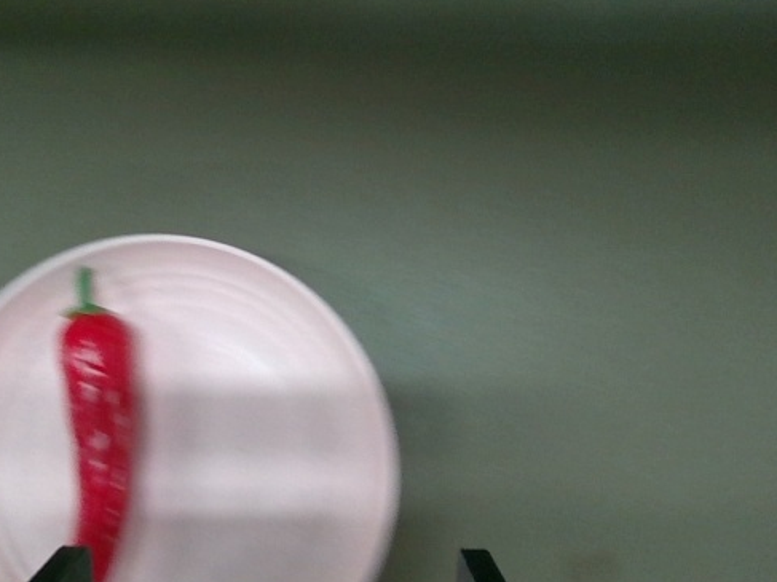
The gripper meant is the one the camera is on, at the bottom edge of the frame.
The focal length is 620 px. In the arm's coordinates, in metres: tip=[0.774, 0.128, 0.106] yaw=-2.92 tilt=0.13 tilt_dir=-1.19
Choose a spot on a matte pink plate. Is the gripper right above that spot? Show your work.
Matte pink plate: pixel (278, 416)
Where the gripper would land: (299, 476)
Error right in the image ≈ -0.009 m
Error up in the image ≈ 0.027 m
Image right, in the arm's axes = (cos(yaw), sin(yaw)) = (cos(-2.92), sin(-2.92)) = (-0.976, -0.220)
Image up, in the arm's axes = (-sin(yaw), cos(yaw)) = (0.220, -0.976)
Move = error right * image right + error up * image up = -0.009 * (-0.976, -0.220) + 0.027 * (0.220, -0.976) = (0.015, -0.024) m
Goal = tip + move = (0.774, 0.128) + (0.015, -0.024) = (0.789, 0.104) m
Length of the move = sqrt(0.015^2 + (-0.024)^2) = 0.028 m
Lined up (within 0.02 m)? 0.028 >= 0.02, so no
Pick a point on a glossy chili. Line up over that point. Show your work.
Glossy chili: pixel (99, 432)
Where the gripper would land: (299, 476)
Error right in the image ≈ -0.084 m
Error up in the image ≈ 0.023 m
Image right, in the arm's axes = (cos(yaw), sin(yaw)) = (cos(-2.92), sin(-2.92)) = (-0.976, -0.220)
Image up, in the arm's axes = (-sin(yaw), cos(yaw)) = (0.220, -0.976)
Move = error right * image right + error up * image up = -0.084 * (-0.976, -0.220) + 0.023 * (0.220, -0.976) = (0.087, -0.004) m
Goal = tip + move = (0.774, 0.128) + (0.087, -0.004) = (0.861, 0.124) m
Length of the move = sqrt(0.087^2 + (-0.004)^2) = 0.087 m
Lined up to begin with (within 0.02 m)? 0.087 >= 0.02, so no
